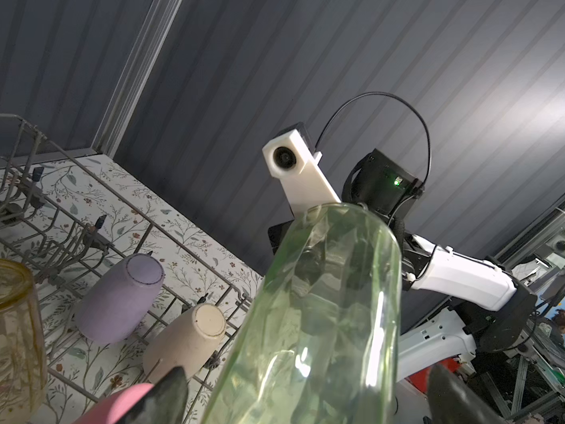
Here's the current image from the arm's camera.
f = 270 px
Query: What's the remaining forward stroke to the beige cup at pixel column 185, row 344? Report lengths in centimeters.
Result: 18.2 centimeters.
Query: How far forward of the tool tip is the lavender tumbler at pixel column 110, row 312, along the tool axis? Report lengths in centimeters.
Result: Still 19.6 centimeters.
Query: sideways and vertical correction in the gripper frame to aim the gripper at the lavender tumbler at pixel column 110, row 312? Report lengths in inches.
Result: Move 9.8 inches to the left and 6.2 inches down.
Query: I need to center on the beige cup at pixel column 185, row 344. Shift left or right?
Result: Going by the photo, left.
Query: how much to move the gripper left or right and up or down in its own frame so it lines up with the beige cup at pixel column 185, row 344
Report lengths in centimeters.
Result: In gripper coordinates, pointing the fingers straight at the beige cup at pixel column 185, row 344 calls for a shift of 15.6 centimeters to the left and 19.4 centimeters down.
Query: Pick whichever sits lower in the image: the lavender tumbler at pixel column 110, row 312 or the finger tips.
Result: In the image, the finger tips appear lower than the lavender tumbler at pixel column 110, row 312.
